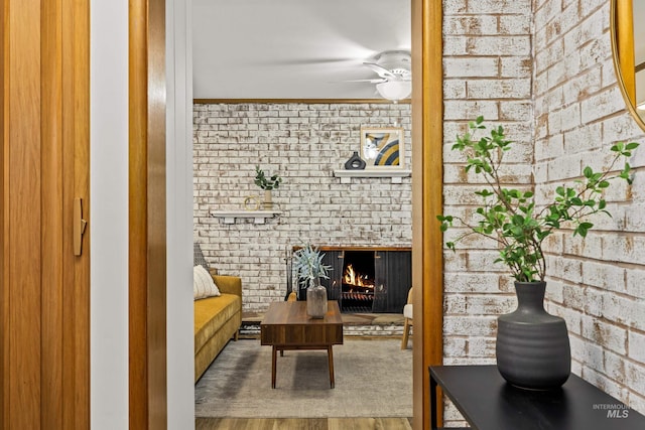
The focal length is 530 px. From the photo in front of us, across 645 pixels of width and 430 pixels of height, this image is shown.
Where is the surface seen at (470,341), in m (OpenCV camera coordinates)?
(0.46, 0.39, 1.64)

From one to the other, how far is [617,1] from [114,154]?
1307mm

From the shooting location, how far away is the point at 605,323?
125 cm

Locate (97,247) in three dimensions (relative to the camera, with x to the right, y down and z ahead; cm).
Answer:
(-61, 9, 143)

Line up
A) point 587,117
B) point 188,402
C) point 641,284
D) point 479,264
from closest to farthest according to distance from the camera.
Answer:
1. point 641,284
2. point 587,117
3. point 479,264
4. point 188,402

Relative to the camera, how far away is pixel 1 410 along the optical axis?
1.32 m

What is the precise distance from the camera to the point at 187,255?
2053mm

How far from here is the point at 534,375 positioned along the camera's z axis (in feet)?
3.80

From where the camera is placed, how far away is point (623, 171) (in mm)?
1113

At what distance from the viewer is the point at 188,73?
2.19 m

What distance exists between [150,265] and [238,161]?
4.74m

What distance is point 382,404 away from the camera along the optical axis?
11.4 feet

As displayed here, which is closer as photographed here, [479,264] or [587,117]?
[587,117]

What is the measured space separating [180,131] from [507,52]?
3.86 feet

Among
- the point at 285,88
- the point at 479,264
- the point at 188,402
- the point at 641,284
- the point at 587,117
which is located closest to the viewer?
the point at 641,284

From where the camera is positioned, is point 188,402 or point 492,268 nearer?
point 492,268

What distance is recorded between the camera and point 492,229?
1.28 metres

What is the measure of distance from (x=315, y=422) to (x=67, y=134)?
7.84ft

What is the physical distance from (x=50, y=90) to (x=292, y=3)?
2.56 metres

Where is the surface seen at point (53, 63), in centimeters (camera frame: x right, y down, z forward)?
(-68, -38, 135)

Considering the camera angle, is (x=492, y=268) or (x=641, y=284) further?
(x=492, y=268)

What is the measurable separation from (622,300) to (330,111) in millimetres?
5212

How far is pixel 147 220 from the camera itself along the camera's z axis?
4.99ft
